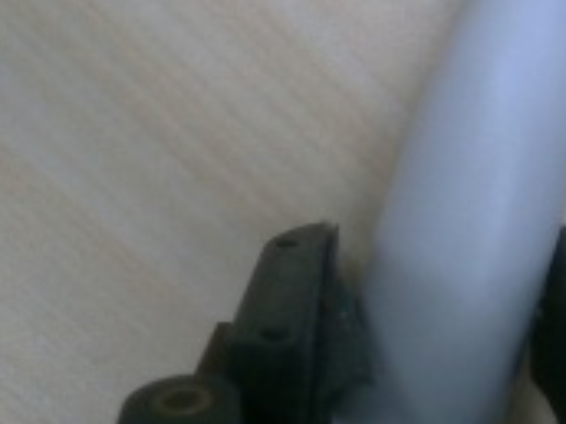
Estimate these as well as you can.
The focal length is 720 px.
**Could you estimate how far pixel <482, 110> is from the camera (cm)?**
Approximately 8.9 centimeters.

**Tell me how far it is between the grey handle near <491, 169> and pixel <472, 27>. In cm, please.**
That's roughly 2.9 centimeters.

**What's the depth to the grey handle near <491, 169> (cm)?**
Roughly 8.3 centimeters from the viewpoint.

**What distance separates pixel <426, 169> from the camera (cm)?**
Depth: 8.6 centimeters.

